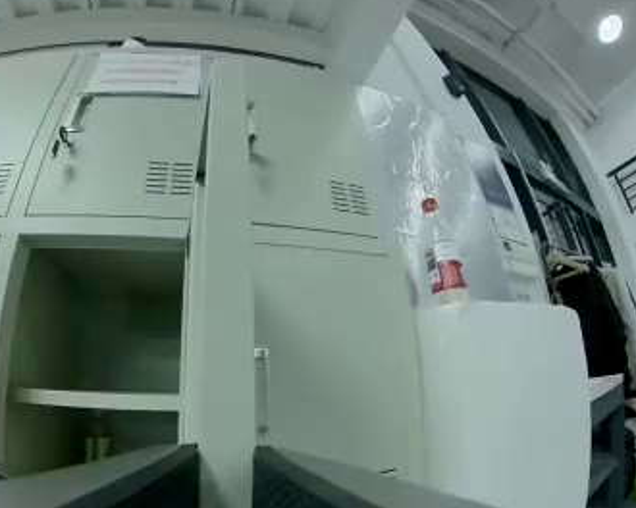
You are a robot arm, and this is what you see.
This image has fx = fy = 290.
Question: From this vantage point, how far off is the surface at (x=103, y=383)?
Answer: approximately 537 mm

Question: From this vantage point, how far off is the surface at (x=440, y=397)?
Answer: approximately 417 mm

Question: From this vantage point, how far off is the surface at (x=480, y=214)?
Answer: approximately 814 mm

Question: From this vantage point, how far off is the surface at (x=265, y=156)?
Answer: approximately 483 mm

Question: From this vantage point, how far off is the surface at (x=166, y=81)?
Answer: approximately 479 mm

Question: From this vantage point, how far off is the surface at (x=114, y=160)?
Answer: approximately 369 mm

